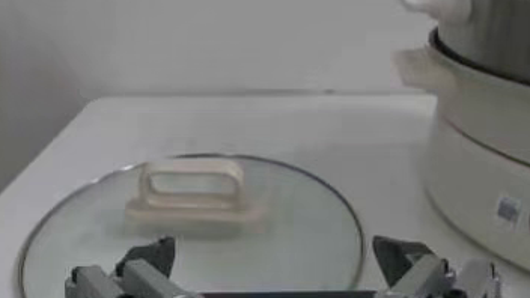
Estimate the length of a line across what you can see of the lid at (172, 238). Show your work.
Actual size ~ 28.6 cm
Endpoints: (18, 267), (349, 207)
Size in pixels = sqrt((349 - 18)**2 + (267 - 207)**2) = 336 px
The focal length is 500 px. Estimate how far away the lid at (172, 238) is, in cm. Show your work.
Depth = focal length * actual size / size in pixels = 500 * 28.6 / 336 = 42.6 cm
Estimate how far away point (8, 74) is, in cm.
75.9
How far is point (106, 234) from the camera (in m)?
0.430
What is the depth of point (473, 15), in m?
0.346
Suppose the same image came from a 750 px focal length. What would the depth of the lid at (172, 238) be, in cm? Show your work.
Depth = focal length * actual size / size in pixels = 750 * 28.6 / 336 = 63.8 cm
